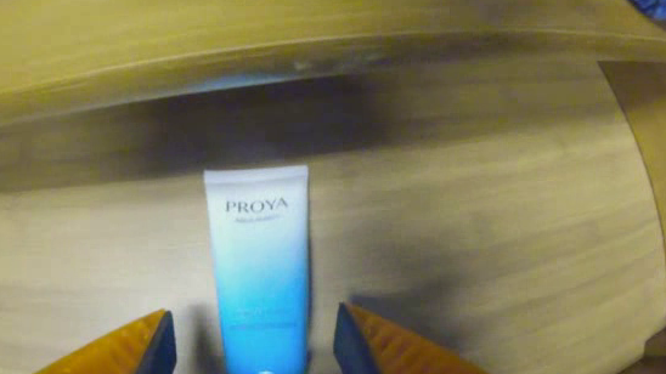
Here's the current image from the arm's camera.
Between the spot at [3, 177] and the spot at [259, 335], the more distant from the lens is the spot at [3, 177].
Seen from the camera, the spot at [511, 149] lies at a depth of 8 inches.
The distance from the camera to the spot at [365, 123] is 8 inches.
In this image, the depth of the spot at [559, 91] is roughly 9 inches.
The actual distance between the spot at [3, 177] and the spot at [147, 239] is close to 4 inches.
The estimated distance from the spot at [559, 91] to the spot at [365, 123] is 6 inches.
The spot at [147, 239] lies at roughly 7 inches from the camera.
